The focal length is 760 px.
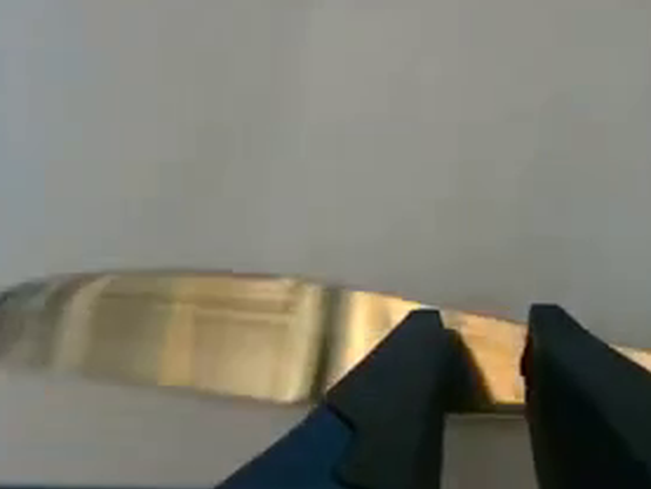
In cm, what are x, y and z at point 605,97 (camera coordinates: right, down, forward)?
(3.9, -2.0, 10.2)

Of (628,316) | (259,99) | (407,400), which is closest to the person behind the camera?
(407,400)

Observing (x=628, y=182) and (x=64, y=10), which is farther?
(x=64, y=10)

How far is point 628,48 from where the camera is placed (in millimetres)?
103

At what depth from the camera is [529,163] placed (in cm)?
10.4

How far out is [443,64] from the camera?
4.33 inches

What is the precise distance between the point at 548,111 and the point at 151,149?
0.06 m

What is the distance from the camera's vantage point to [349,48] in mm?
115

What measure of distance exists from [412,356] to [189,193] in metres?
0.05

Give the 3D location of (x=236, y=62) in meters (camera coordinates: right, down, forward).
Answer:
(-0.014, -0.029, 0.120)

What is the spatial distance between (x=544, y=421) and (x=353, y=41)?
62 mm

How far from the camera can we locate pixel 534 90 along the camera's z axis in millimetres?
105

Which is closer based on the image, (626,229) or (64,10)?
(626,229)

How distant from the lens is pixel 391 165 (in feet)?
0.36

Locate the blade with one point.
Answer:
[139,330]

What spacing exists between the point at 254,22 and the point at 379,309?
50 mm

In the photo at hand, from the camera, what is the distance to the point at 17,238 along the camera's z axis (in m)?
0.12

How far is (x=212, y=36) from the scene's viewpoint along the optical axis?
0.401 ft
